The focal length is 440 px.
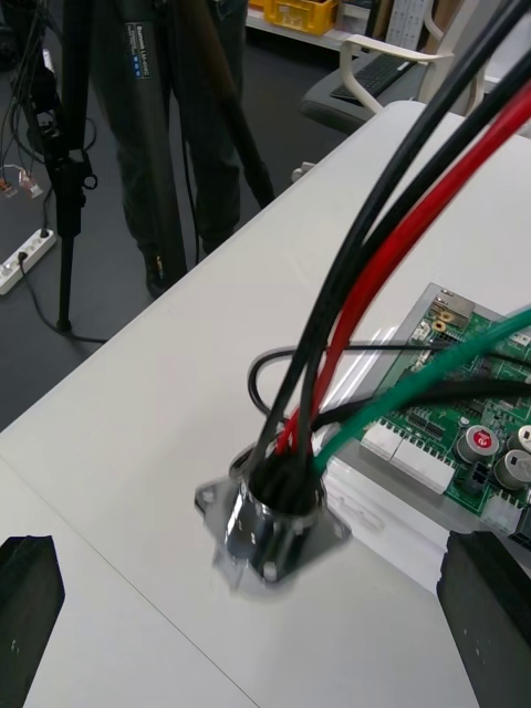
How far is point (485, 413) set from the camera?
263 mm

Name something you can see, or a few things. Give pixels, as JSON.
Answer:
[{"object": "flange", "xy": [271, 531]}]

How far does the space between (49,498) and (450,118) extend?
858 mm

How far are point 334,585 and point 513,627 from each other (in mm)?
295

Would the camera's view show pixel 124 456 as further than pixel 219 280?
No

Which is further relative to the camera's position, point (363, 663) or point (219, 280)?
point (219, 280)

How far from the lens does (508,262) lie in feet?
1.838

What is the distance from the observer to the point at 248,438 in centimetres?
41.5

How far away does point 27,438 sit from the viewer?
0.410m

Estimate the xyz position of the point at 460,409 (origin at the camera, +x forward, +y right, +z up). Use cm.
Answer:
(26.5, 12.2, -3.5)

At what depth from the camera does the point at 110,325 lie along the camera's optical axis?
1.457 meters

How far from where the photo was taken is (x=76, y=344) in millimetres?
1420

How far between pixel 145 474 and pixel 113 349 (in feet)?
0.504

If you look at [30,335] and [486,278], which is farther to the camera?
[30,335]

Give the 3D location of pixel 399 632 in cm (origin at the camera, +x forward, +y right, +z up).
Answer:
(31.9, 10.3, -20.9)

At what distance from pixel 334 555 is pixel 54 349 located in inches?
51.11

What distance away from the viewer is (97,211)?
5.978 ft

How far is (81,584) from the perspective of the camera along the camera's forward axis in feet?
1.105
